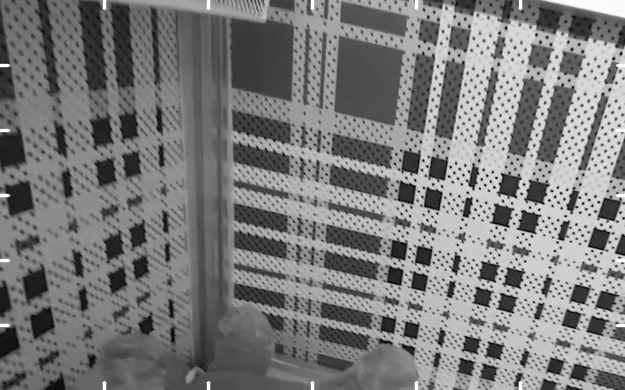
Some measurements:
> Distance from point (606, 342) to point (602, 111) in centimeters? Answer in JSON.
{"answer_cm": 25}
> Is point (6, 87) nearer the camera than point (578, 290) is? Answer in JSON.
{"answer": true}
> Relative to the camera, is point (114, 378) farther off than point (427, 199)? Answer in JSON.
{"answer": false}
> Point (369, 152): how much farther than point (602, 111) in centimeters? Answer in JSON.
{"answer_cm": 11}
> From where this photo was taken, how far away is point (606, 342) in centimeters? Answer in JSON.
{"answer_cm": 48}
